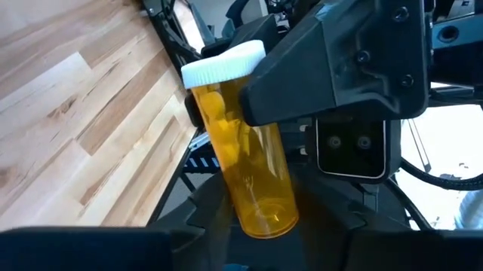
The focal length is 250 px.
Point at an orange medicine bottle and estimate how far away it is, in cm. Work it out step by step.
Pixel: (249, 151)
Edges: (221, 54), (259, 238)
Size in the image = sqrt((259 - 221)**2 + (238 - 54)**2) = 188 px
Real size ~ 6.7 cm
Depth = focal length * real size / size in the image = 250 * 6.7 / 188 = 8.9 cm
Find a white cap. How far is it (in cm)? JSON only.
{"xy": [223, 63], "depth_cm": 8.3}
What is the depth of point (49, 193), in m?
0.33
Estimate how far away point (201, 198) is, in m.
0.07
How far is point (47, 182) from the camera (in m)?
0.33
